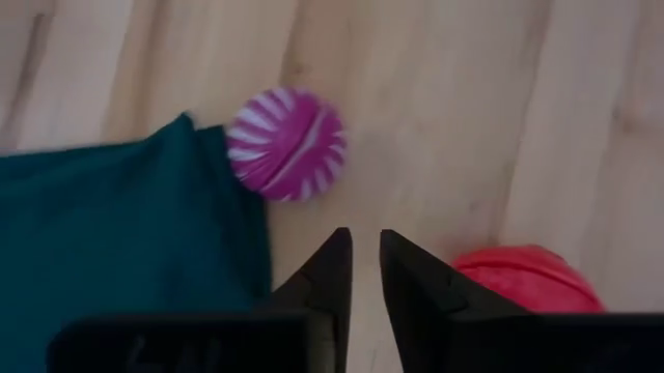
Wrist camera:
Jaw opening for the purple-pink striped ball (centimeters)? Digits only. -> 5.4
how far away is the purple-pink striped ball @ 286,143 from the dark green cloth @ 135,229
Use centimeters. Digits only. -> 9.6
